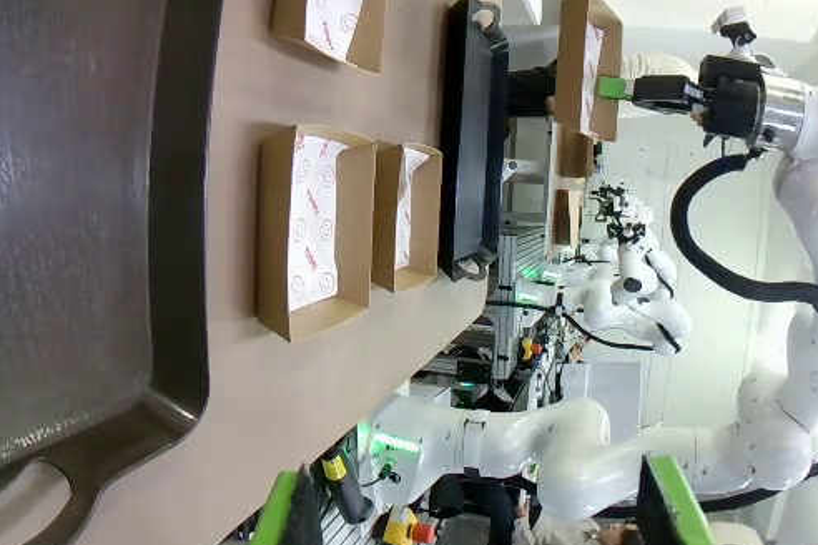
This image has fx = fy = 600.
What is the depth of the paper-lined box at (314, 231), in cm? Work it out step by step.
True size ≈ 15.7 cm
Opposite edges: (312, 335), (318, 127)
Apparent size = sqrt((318 - 312)^2 + (335 - 127)^2) = 208 px
Distance from the camera = focal length * true size / apparent size = 600 * 15.7 / 208 = 45.3 cm
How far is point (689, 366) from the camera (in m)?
4.341
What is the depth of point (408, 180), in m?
0.657
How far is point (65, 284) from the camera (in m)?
0.225
